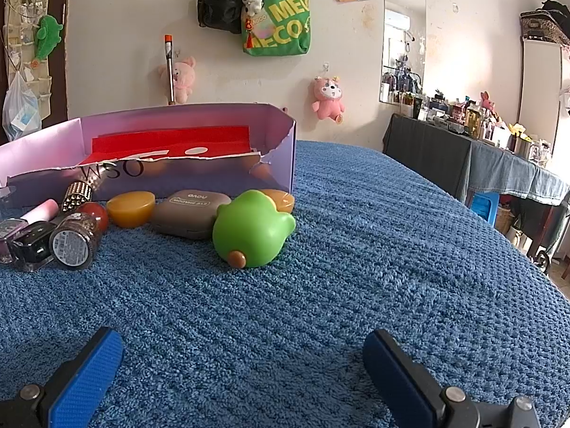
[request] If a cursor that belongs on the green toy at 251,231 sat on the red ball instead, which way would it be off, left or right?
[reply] Left.
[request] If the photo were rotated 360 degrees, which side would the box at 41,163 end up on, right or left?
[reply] Left.
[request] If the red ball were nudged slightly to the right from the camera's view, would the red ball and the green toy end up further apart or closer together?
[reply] Closer together.
